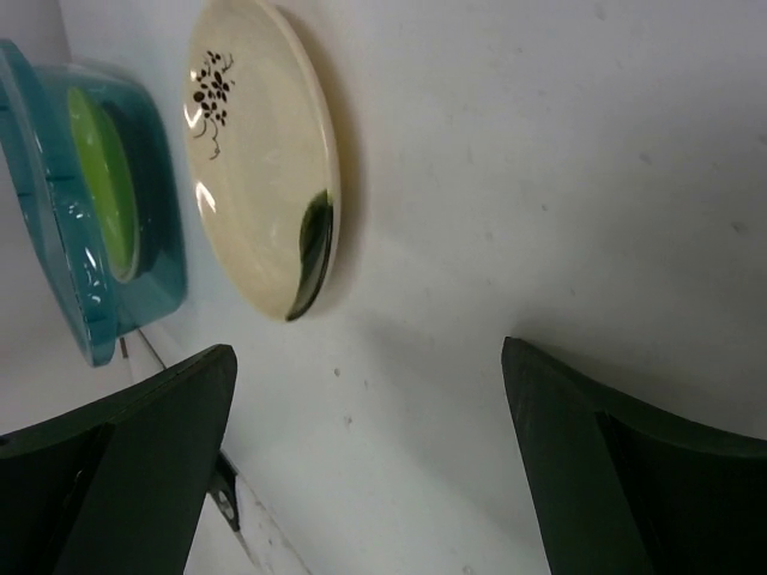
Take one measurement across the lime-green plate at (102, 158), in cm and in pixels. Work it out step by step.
Actual span ~ 13.0 cm
Edge pixels: (83, 90), (135, 272)
Span in pixels = sqrt((135 - 83)**2 + (272 - 90)**2) = 189 px
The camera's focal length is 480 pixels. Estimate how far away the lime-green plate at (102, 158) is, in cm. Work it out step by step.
Depth = focal length * actual span / span in pixels = 480 * 13.0 / 189 = 33.0 cm
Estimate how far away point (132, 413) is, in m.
0.09
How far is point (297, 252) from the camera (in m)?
0.24
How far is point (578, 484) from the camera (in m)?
0.09
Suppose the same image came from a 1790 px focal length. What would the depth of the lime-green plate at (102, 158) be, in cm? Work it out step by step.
Depth = focal length * actual span / span in pixels = 1790 * 13.0 / 189 = 123.1 cm
